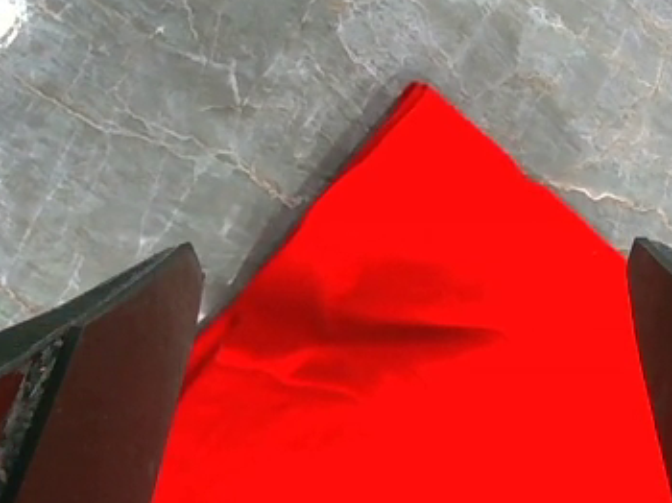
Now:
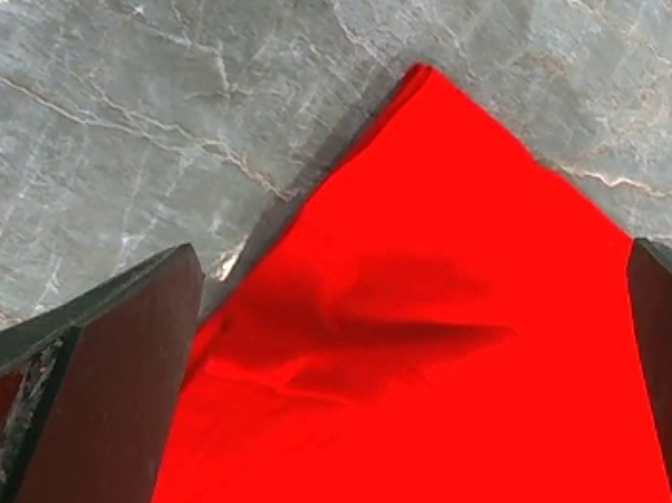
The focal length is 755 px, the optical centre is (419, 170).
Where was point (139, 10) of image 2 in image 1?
[160, 30]
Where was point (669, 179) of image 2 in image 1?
[650, 195]
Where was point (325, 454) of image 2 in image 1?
[325, 449]
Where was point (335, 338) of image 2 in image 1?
[335, 336]
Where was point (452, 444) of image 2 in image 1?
[445, 443]
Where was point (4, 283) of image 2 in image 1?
[30, 279]
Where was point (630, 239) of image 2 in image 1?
[614, 250]
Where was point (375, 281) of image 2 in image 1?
[373, 284]
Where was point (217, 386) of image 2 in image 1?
[225, 381]
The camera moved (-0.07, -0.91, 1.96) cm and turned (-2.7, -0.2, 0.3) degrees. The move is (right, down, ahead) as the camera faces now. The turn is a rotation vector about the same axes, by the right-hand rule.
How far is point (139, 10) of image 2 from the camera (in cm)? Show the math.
In image 1: (160, 30)
Lens distortion: small
Without the rotation = (160, 30) rotated by (2.7, 0.2, -0.3) degrees = (160, -6)
Shift in x = 160 - 139 = 21 px
Pixels from centre = 160 - 419 = -259 px
Depth = (focal length * move right - pixels from centre * move ahead) / shift = (755 * (-0.07) - (-259) * 1.96) / 21 = (-52.85 - (-507.64)) / 21 = 454.79 / 21 = 21.7 cm
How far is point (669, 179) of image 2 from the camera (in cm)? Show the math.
In image 1: (650, 195)
Lens distortion: small
Without the rotation = (650, 195) rotated by (2.7, 0.2, -0.3) degrees = (653, 158)
Shift in y = 158 - 179 = -21 px
Pixels from centre = 158 - 170 = -12 px
Depth = (focal length * move down - pixels from centre * move ahead) / shift = (755 * (-0.91) - (-12) * 1.96) / (-21) = (-687.05 - (-23.52)) / (-21) = -663.53 / (-21) = 31.6 cm
